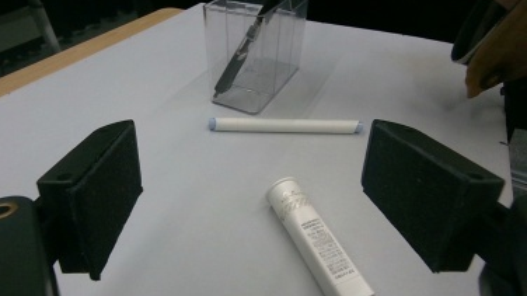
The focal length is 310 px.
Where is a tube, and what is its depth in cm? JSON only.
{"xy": [318, 243], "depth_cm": 18.2}
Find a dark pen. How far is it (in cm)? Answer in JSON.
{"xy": [244, 49], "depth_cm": 28.0}
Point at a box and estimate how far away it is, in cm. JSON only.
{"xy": [276, 68], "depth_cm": 32.1}
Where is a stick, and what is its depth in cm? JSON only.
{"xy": [283, 125], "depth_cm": 29.2}
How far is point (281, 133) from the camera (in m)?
0.296
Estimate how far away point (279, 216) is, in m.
0.210
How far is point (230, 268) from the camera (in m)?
0.195
